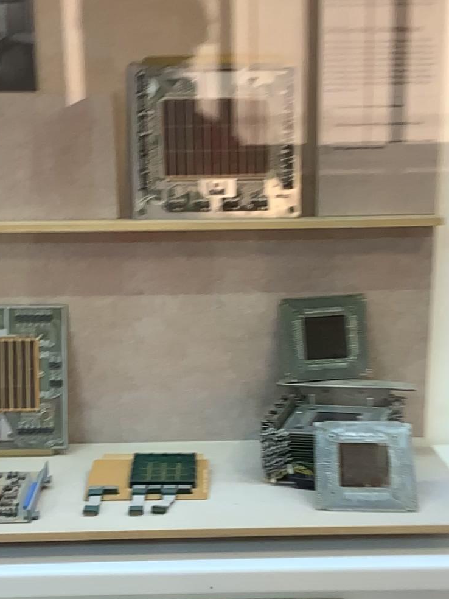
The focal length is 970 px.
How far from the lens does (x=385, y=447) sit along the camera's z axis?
106 cm

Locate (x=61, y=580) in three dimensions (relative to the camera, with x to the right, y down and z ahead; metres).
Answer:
(-0.17, 0.28, 0.96)

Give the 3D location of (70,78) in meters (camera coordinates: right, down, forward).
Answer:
(-0.18, -0.26, 1.18)

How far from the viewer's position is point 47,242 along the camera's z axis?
121cm

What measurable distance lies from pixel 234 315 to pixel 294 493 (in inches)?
10.4

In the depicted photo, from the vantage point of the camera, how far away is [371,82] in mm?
1176

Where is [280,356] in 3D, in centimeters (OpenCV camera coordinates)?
(7, 7, 123)

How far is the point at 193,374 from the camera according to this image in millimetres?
1244

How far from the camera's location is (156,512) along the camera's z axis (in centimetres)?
101

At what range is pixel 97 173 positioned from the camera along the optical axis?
1.21 meters

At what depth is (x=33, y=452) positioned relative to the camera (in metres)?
1.21

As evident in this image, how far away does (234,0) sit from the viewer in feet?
3.84

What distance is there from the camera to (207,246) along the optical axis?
47.9 inches
